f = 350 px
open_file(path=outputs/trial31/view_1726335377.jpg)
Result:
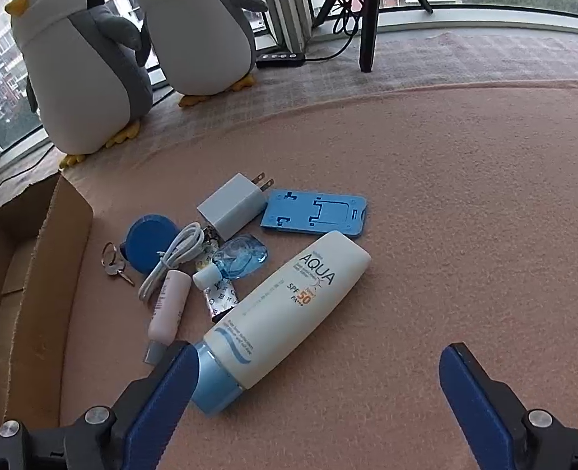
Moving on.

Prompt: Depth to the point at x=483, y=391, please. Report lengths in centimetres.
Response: around 7.4 cm

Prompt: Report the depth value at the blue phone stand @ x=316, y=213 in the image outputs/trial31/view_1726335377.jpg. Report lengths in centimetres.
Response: around 26.1 cm

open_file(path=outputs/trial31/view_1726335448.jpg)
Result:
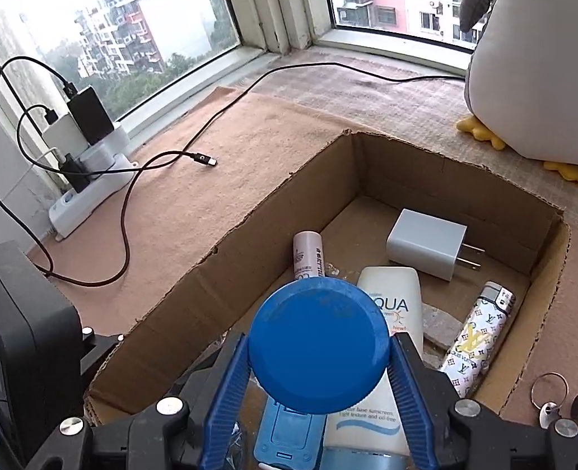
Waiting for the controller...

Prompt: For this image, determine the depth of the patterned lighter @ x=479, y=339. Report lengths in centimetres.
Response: around 16.8 cm

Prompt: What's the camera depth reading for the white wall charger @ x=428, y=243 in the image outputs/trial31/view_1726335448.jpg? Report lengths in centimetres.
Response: around 20.5 cm

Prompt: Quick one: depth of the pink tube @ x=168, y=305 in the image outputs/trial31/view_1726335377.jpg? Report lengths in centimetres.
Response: around 23.2 cm

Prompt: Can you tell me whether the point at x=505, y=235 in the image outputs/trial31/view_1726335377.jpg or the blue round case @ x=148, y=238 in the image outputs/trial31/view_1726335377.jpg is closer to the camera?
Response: the point at x=505, y=235 in the image outputs/trial31/view_1726335377.jpg

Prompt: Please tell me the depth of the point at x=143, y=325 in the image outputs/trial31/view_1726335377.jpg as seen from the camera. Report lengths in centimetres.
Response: around 24.9 cm

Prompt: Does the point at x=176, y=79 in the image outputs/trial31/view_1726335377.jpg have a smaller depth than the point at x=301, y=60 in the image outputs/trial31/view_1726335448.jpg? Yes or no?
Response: yes

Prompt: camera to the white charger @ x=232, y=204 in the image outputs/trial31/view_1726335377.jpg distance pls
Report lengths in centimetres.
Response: around 26.5 cm

